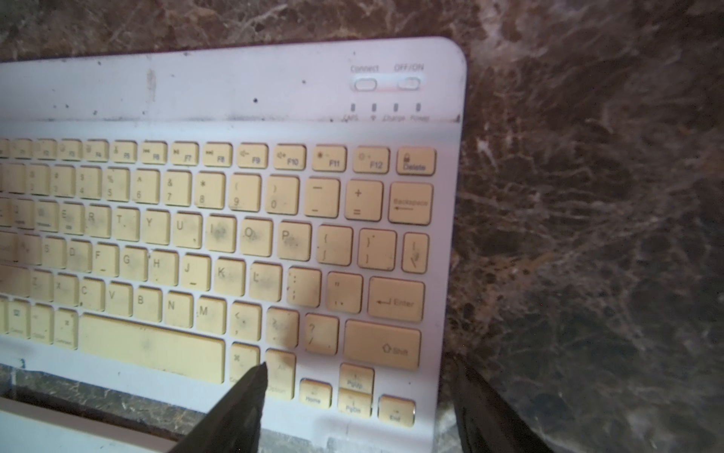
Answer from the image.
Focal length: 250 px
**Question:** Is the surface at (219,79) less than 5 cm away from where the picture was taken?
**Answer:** No.

